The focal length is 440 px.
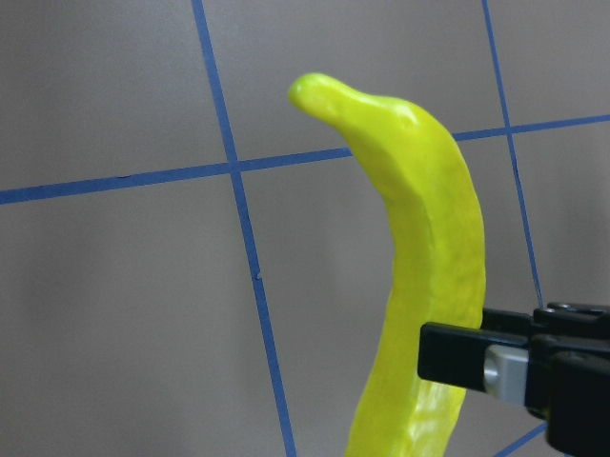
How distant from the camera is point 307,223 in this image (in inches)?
17.39

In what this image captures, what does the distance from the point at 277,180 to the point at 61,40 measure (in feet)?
0.692

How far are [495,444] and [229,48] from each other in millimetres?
552

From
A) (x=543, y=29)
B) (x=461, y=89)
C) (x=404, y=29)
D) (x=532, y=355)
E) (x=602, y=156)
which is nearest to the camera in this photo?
(x=532, y=355)

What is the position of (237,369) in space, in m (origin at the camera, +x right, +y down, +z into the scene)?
(-0.061, 0.126, 0.399)

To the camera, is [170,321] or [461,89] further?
[461,89]

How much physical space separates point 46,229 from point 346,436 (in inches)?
13.27

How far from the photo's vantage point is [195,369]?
38.1cm

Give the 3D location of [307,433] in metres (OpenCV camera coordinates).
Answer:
(0.002, 0.197, 0.428)

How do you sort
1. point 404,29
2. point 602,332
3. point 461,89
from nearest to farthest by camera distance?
point 602,332 < point 404,29 < point 461,89

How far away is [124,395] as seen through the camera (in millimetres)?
354

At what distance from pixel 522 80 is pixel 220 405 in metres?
0.570

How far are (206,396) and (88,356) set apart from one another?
0.103 metres

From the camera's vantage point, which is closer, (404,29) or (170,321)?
(170,321)

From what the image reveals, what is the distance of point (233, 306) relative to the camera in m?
0.400

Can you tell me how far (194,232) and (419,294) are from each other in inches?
9.96

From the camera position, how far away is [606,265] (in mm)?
685

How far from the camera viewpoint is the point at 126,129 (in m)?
0.367

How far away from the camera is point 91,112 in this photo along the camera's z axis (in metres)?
0.355

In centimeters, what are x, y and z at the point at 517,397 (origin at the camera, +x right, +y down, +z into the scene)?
(6.9, 5.5, 14.5)

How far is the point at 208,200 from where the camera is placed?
0.396 metres

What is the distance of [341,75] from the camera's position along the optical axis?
1.548ft

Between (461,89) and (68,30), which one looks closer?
(68,30)
